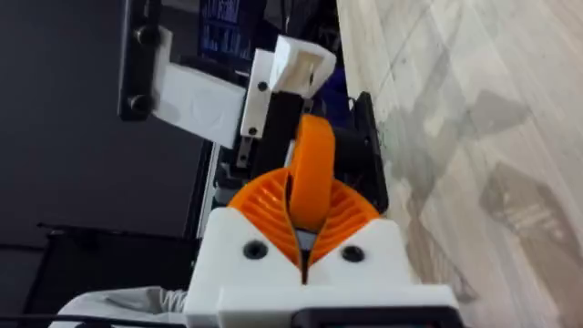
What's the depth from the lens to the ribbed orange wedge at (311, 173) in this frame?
Roughly 172mm.

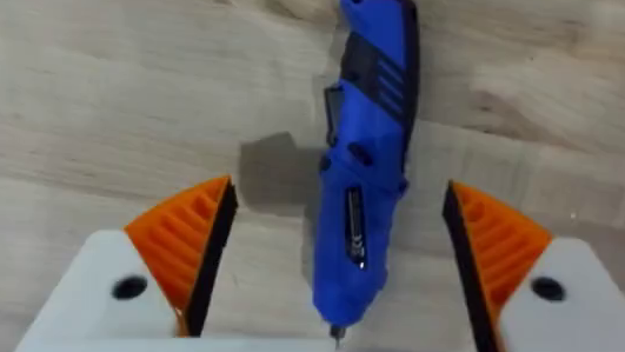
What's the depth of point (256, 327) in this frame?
Roughly 323mm.

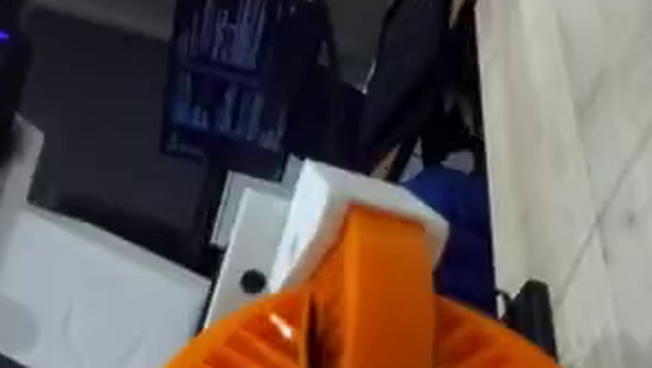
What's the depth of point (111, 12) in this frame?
Roughly 3571mm.

